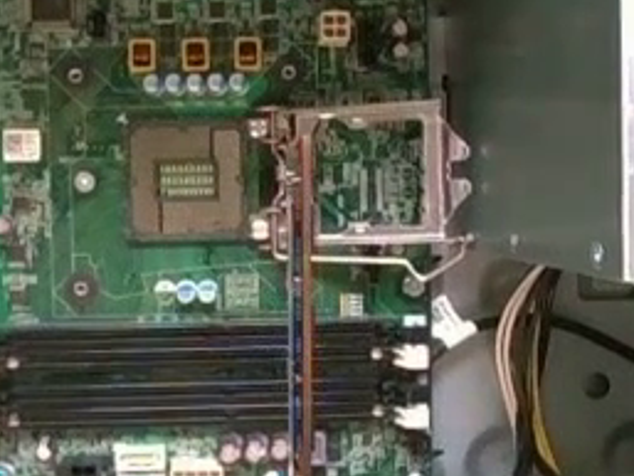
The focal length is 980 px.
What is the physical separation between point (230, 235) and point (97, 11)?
90 mm

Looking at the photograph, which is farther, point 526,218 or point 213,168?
point 213,168

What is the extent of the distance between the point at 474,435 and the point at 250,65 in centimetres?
16.0

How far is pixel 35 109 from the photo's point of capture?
0.34 meters

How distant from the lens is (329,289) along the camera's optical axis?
0.35 m

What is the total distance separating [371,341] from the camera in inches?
13.63

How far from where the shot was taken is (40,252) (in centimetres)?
33.9

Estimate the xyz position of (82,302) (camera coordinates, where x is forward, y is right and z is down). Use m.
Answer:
(0.342, -0.084, 0.023)

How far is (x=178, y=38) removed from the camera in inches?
13.41

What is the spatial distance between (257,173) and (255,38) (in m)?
0.05

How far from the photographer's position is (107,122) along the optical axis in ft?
1.11

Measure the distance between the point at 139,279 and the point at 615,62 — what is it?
0.618 ft

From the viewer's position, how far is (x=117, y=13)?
33.8 centimetres

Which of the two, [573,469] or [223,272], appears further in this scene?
[573,469]

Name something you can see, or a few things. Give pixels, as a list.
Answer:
- ram (294,309)

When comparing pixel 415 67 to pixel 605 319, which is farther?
pixel 605 319

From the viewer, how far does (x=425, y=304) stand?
355 mm

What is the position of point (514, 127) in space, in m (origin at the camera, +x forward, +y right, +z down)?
(0.284, 0.056, -0.032)
